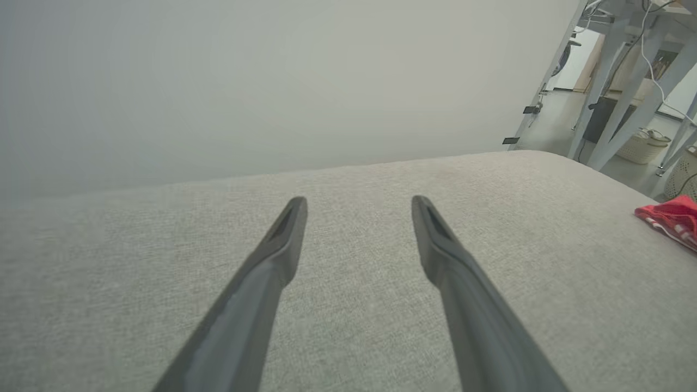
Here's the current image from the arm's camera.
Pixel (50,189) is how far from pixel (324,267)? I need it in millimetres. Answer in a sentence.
It's about 535 millimeters.
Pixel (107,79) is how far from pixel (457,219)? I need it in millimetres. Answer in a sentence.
It's about 510 millimeters.
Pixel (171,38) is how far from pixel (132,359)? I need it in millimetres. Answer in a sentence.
It's about 413 millimeters.
